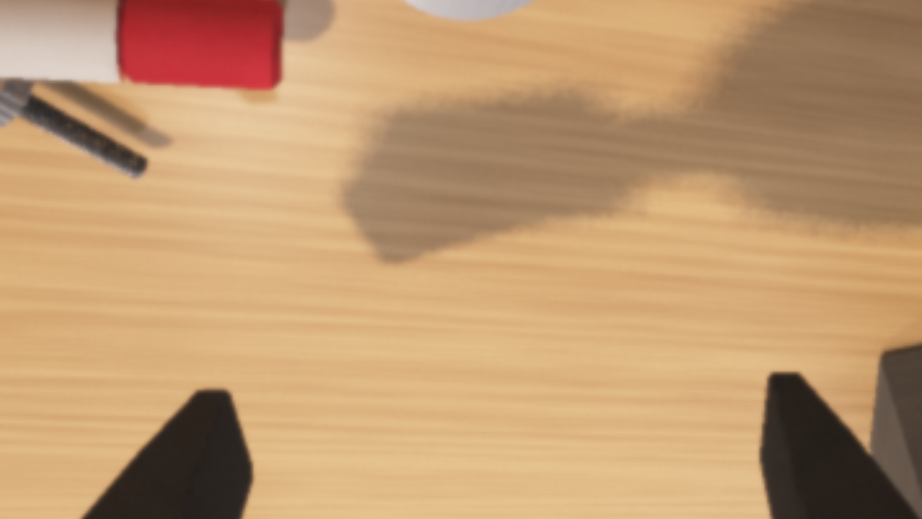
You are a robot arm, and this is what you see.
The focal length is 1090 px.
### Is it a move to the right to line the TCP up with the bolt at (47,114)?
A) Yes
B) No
B) No

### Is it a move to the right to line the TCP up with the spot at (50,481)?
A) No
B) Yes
A) No

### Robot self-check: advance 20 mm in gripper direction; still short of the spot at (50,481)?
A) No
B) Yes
B) Yes

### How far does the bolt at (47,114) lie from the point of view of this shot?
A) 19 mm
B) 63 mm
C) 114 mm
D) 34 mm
C) 114 mm

